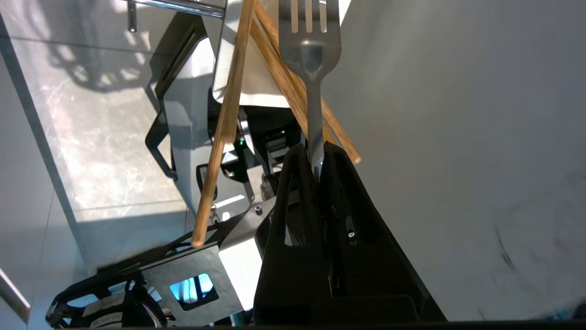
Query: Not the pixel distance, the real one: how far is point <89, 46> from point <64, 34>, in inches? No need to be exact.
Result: about 2 in
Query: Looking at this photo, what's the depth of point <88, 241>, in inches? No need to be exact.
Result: about 47 in
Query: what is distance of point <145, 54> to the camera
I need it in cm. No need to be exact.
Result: about 76 cm
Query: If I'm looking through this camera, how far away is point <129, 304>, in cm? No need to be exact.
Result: about 39 cm
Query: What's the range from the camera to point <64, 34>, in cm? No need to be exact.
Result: about 67 cm
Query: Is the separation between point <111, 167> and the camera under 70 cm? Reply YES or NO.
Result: NO
